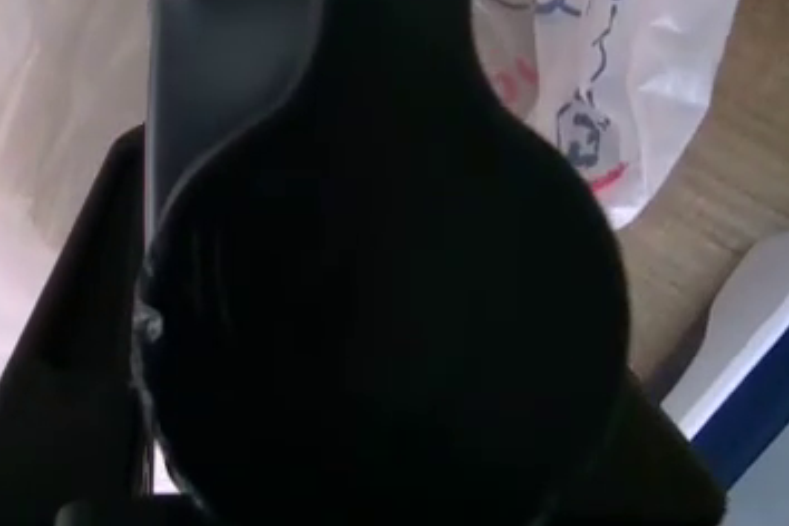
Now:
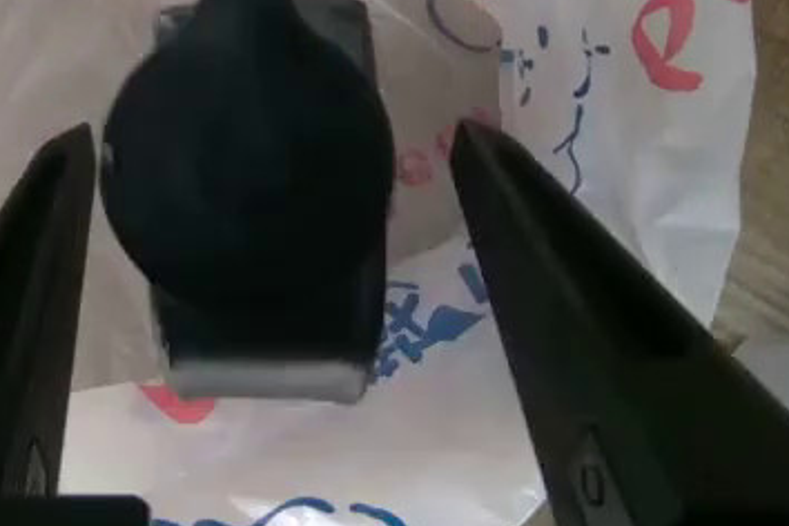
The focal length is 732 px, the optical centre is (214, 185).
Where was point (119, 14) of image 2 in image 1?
out of view
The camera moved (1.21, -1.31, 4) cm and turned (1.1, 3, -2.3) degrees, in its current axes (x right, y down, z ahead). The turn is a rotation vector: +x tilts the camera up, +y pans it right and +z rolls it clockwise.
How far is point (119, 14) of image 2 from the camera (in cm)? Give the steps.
Same point in image 1: out of view, so can't triangulate
Depth by eye: about 23.1 cm
